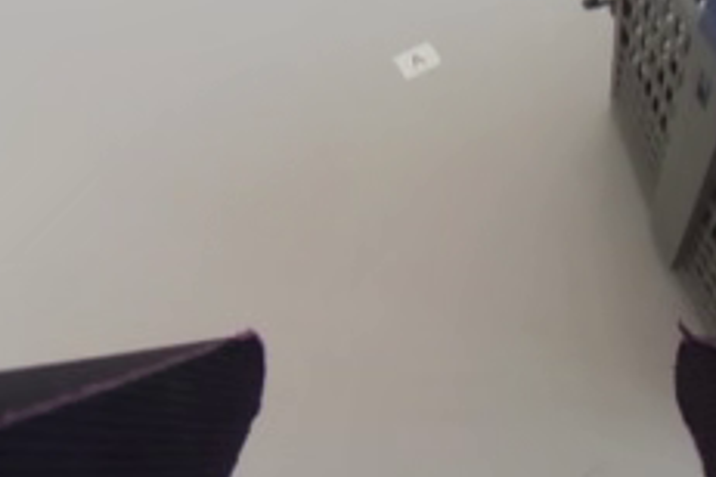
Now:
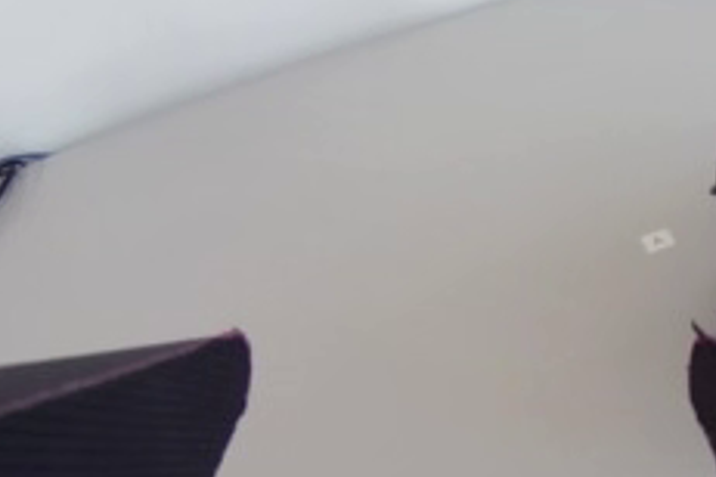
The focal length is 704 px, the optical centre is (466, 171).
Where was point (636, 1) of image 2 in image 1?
out of view
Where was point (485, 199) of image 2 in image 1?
[196, 28]
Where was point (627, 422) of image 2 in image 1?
[392, 342]
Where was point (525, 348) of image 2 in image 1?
[250, 241]
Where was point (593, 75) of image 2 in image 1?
out of view
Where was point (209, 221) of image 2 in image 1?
out of view
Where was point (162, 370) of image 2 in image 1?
on the gripper
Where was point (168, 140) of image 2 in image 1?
out of view
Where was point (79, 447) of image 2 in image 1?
on the gripper
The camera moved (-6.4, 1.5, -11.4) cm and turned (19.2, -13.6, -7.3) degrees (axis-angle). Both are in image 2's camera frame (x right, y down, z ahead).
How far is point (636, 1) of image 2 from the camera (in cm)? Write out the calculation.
Match in image 1: out of view, so can't triangulate
Estimated depth ≈ 66.3 cm
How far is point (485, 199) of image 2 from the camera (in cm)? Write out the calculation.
Match in image 1: (196, 28)
Lens distortion: too large to triangulate
Estimated depth ≈ 48.5 cm
